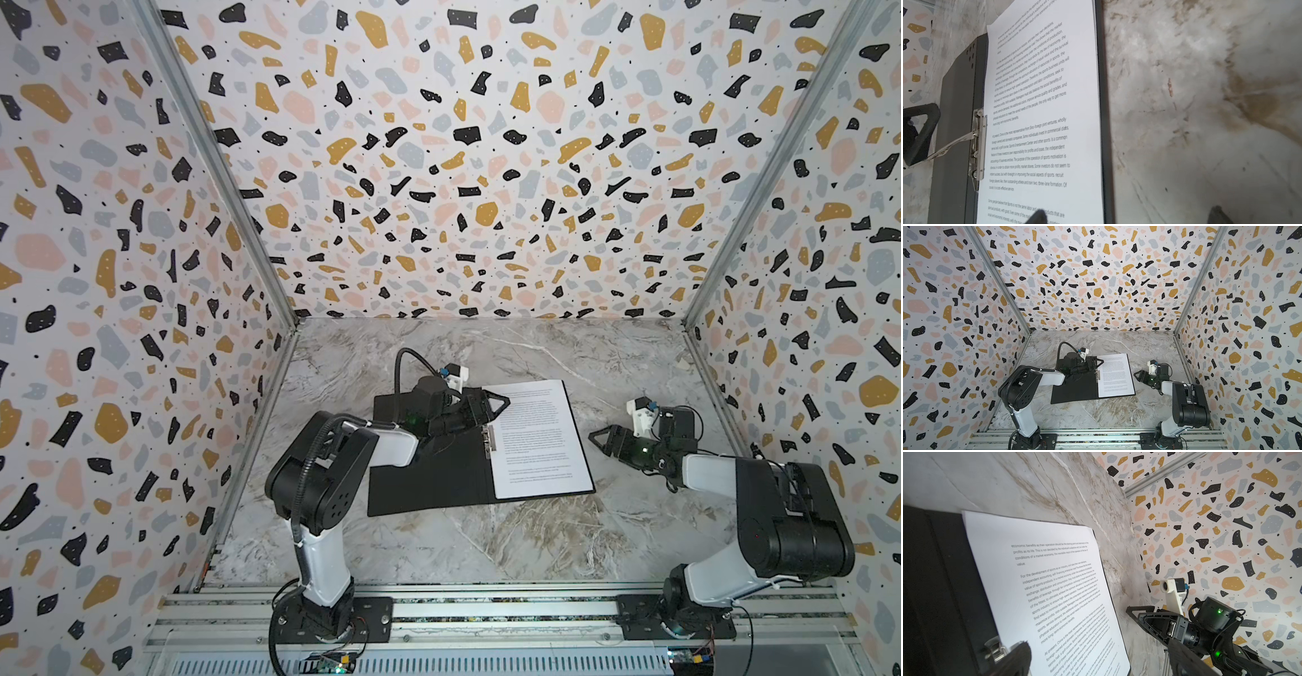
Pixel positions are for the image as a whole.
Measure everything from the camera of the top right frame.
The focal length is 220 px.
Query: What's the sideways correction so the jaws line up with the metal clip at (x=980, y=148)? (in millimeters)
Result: left: 176 mm
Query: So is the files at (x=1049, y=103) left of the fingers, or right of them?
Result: left
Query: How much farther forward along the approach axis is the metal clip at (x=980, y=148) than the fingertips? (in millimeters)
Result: roughly 153 mm
